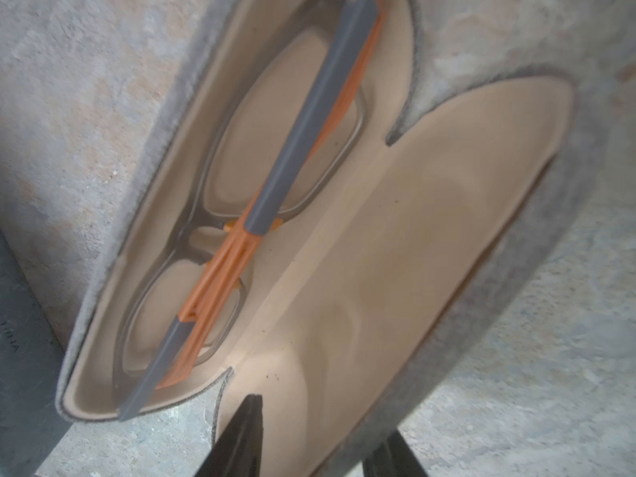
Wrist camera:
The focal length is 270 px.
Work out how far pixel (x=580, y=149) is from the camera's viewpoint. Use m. 0.087 metres
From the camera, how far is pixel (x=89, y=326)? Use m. 0.075 metres
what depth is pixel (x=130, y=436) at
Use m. 0.161 metres
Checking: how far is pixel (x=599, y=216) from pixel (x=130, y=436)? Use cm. 25.3 centimetres
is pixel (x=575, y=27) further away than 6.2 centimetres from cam yes
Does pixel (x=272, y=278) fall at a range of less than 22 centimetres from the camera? yes
